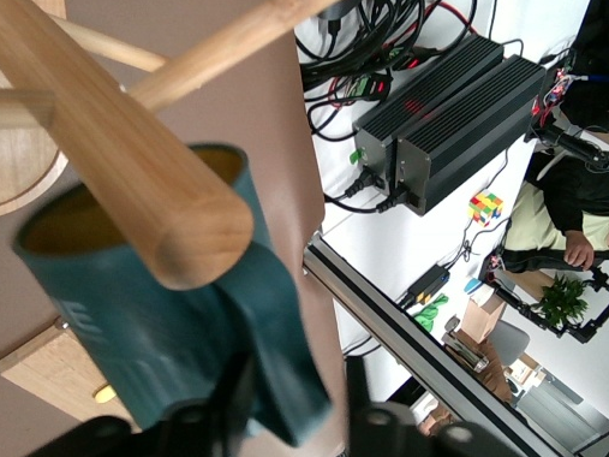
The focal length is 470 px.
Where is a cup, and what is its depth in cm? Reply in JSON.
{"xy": [161, 343], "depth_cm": 13.5}
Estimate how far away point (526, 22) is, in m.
0.787
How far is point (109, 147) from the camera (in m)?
0.105
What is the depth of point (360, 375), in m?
0.146
